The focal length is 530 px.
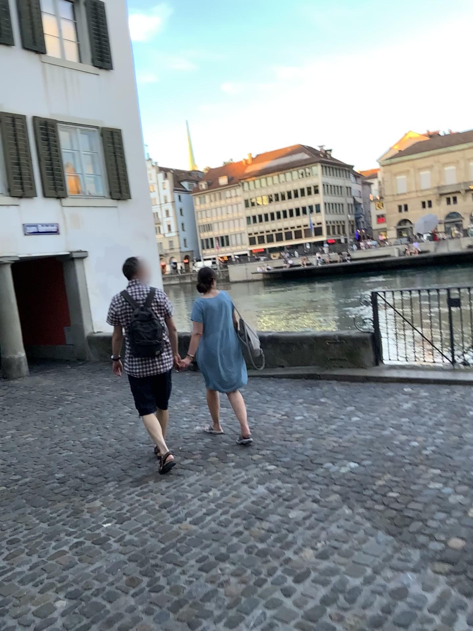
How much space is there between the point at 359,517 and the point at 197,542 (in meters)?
0.94

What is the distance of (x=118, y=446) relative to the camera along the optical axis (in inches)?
189

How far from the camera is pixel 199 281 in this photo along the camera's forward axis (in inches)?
186

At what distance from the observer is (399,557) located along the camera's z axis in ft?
8.48

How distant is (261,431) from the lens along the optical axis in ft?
16.0

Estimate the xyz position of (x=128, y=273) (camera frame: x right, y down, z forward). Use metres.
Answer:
(-0.85, -0.28, 4.17)

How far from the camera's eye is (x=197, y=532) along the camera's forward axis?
10.0 ft

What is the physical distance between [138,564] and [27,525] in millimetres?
1015

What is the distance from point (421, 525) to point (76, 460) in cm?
287

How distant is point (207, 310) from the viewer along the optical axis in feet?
15.3

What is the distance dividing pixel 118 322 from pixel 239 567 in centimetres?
212

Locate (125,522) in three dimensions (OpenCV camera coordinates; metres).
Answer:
(-0.68, 1.33, 3.28)

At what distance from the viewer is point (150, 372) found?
4160mm

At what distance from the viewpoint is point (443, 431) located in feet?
14.5

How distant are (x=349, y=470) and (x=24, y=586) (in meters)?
2.18

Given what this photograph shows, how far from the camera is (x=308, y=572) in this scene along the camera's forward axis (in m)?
2.54

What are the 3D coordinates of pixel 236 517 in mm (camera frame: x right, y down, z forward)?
(7, 1272, 3201)
